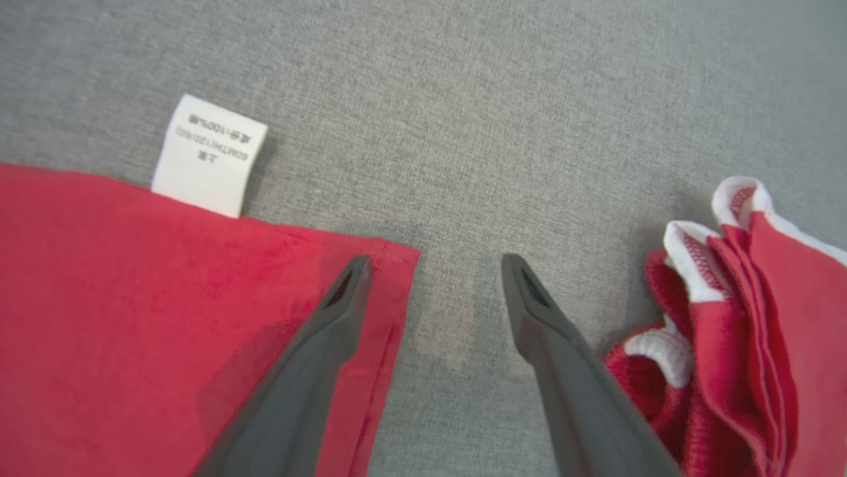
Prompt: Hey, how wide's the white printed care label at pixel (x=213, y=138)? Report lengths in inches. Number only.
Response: 1.0

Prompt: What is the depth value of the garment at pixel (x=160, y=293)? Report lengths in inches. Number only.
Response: 3.8

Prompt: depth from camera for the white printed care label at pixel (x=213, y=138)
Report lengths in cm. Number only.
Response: 9.5

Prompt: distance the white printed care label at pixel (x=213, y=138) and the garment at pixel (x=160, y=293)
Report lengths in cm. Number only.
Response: 5.0

